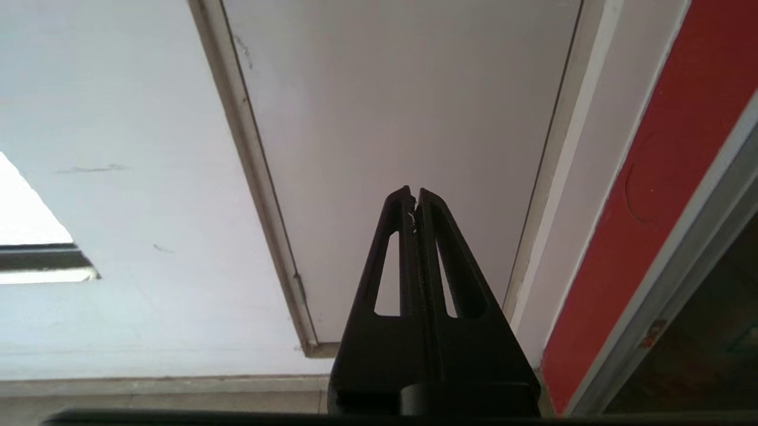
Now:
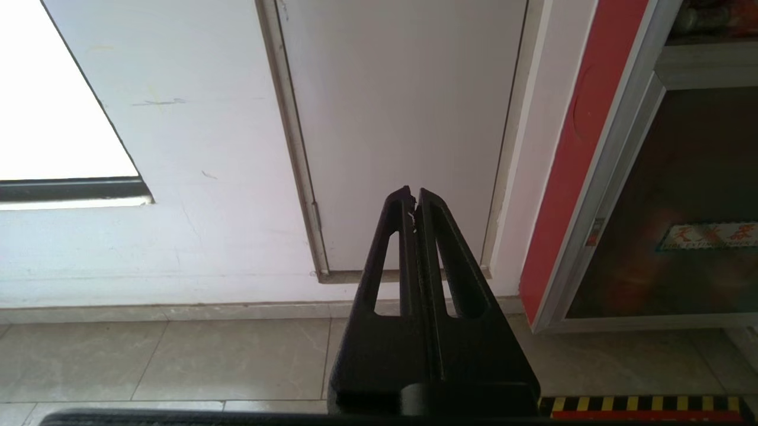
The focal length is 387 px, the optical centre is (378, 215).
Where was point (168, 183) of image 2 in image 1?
[114, 257]
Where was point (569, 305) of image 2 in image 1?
[607, 404]
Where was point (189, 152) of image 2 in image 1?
[136, 224]
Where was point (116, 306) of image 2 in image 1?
[69, 379]
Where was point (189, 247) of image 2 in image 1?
[148, 322]
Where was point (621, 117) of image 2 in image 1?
[708, 210]
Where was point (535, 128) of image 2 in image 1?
[573, 198]
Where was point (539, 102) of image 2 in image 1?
[580, 167]
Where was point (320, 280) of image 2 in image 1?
[306, 354]
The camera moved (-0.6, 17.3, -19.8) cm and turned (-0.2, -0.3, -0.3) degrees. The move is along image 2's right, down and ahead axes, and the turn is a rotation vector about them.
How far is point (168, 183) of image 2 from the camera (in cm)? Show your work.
In image 1: (114, 257)
Lens distortion: small
Corrected for the turn = (114, 257) rotated by (0.2, 0.3, 0.3) degrees = (117, 254)
Disparity in y = 254 − 183 = 71 px
Pixels from centre = 254 − 215 = 39 px
Depth = (focal length × move down − pixels from centre × move ahead) / disparity = (387 × 17.3 − 39 × (-19.8)) / 71 = (6695.1 − (-772.2)) / 71 = 7467.3 / 71 = 105.2 cm
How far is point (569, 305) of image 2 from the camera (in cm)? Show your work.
In image 1: (607, 404)
Lens distortion: small
Corrected for the turn = (607, 404) rotated by (0.2, 0.3, 0.3) degrees = (608, 404)
Disparity in y = 404 − 305 = 99 px
Pixels from centre = 404 − 215 = 189 px
Depth = (focal length × move down − pixels from centre × move ahead) / disparity = (387 × 17.3 − 189 × (-19.8)) / 99 = (6695.1 − (-3742.2)) / 99 = 10437.3 / 99 = 105.4 cm
